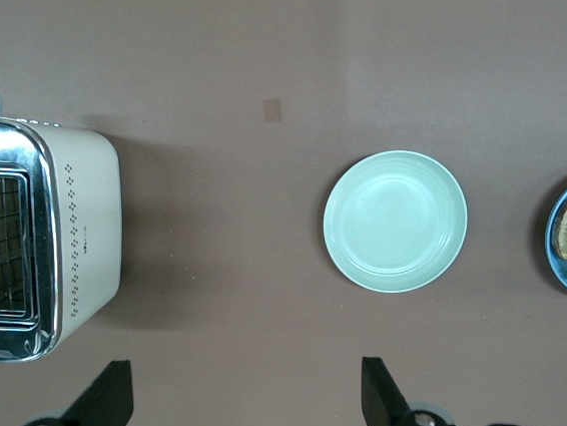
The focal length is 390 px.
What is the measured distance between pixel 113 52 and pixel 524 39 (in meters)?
0.55

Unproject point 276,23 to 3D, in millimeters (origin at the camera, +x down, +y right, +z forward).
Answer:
(-252, -9, 519)

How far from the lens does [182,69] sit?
20.62 inches

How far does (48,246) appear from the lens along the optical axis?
372 millimetres

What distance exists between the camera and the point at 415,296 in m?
0.58

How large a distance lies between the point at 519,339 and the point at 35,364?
2.441 feet

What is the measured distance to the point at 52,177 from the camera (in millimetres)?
367

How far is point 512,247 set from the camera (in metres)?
0.57

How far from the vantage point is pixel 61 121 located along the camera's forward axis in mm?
529

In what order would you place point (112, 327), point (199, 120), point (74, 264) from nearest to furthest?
point (74, 264), point (199, 120), point (112, 327)

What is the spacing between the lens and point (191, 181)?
0.55 metres

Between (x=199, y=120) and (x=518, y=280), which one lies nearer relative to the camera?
(x=199, y=120)

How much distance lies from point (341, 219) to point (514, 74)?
306mm

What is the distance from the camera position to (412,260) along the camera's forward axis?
56.3cm

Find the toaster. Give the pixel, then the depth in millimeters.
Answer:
(50, 237), 371 millimeters

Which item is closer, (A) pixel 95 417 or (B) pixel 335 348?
(A) pixel 95 417

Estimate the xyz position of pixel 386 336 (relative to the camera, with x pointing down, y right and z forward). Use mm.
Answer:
(187, 155, 587)

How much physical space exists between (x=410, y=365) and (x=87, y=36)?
0.66 metres
